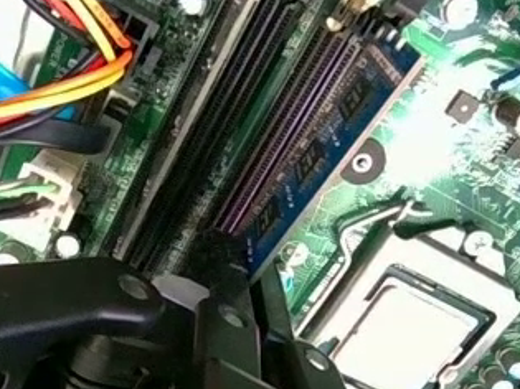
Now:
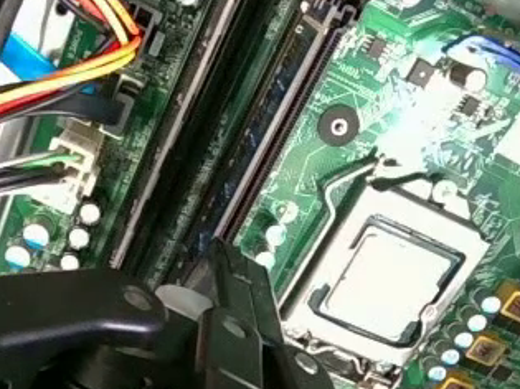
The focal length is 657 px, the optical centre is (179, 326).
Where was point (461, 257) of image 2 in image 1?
[491, 317]
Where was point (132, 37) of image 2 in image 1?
[122, 51]
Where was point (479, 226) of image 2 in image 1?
[514, 283]
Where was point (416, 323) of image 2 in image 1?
[433, 385]
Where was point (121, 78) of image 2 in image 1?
[108, 96]
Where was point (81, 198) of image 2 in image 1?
[57, 231]
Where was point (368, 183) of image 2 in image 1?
[391, 229]
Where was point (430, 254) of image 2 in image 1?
[455, 311]
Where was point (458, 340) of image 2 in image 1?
out of view
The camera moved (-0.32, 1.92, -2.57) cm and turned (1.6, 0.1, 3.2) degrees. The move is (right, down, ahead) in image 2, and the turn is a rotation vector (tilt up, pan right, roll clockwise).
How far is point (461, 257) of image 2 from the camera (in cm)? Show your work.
Same point in image 1: (491, 317)
Lens distortion: small
Without the rotation = (491, 317) rotated by (-1.6, -0.1, -3.2) degrees = (489, 318)
Parallax in y = 318 - 257 = 61 px
Pixels from centre = 318 - 326 = -8 px
Depth = (focal length · move down - pixels from centre · move ahead) / parallax = (657 · 1.92 - (-8) · (-2.57)) / 61 = (1261.44 - 20.56) / 61 = 1240.88 / 61 = 20.3 cm
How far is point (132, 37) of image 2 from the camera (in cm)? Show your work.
Same point in image 1: (122, 51)
Lens distortion: small
Without the rotation = (122, 51) rotated by (-1.6, -0.1, -3.2) degrees = (107, 76)
Parallax in y = 76 - 37 = 39 px
Pixels from centre = 76 - 326 = -250 px
Depth = (focal length · move down - pixels from centre · move ahead) / parallax = (657 · 1.92 - (-250) · (-2.57)) / 39 = (1261.44 - 642.5) / 39 = 618.94 / 39 = 15.9 cm
